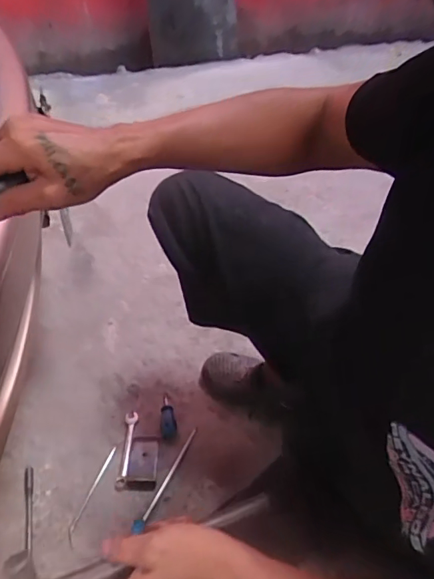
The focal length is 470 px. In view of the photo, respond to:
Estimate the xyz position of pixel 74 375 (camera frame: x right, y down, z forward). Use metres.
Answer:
(-0.296, 0.180, 0.970)

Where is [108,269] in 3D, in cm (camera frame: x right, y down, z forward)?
(-27.6, -5.2, 118.8)

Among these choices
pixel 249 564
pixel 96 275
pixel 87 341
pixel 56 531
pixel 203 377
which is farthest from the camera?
pixel 96 275

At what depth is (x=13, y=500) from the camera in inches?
31.11

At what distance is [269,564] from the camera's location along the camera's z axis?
0.41 meters

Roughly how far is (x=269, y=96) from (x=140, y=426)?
2.155 feet

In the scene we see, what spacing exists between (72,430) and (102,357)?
0.593ft

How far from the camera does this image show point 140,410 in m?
0.91

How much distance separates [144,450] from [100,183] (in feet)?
1.92

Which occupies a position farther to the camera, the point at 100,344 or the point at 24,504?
the point at 100,344

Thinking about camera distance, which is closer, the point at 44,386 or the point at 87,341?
the point at 44,386

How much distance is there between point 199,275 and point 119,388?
0.41 metres

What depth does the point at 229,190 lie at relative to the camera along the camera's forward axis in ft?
2.16

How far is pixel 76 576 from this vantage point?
1.396ft

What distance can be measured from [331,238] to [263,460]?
26.03 inches

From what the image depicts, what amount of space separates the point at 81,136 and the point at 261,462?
0.64 metres

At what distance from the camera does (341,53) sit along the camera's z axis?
77.89 inches

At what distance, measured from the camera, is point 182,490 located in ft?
2.63

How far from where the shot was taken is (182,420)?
892 mm

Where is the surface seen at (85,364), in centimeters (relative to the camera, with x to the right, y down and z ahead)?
(-28.1, 16.0, 99.5)

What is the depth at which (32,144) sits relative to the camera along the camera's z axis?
0.37 m

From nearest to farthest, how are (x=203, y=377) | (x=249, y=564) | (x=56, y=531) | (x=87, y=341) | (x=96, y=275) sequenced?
(x=249, y=564)
(x=56, y=531)
(x=203, y=377)
(x=87, y=341)
(x=96, y=275)

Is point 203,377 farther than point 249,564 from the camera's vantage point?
Yes
